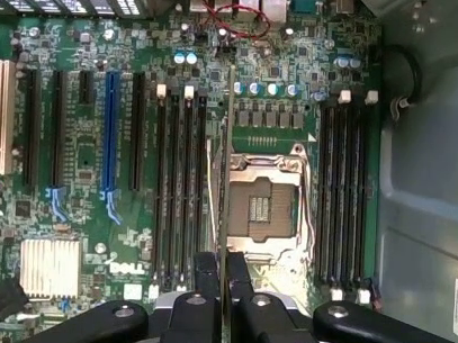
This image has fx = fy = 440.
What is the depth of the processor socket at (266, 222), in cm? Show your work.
True size: about 8.1 cm
Opposite edges: (265, 262), (270, 156)
Size in the image = sqrt((270 - 265)^2 + (262 - 156)^2) = 106 px
Distance = focal length * true size / size in the image = 440 * 8.1 / 106 = 33.6 cm
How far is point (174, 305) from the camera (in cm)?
11.0
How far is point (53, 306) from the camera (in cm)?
33.9
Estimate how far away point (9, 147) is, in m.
0.336
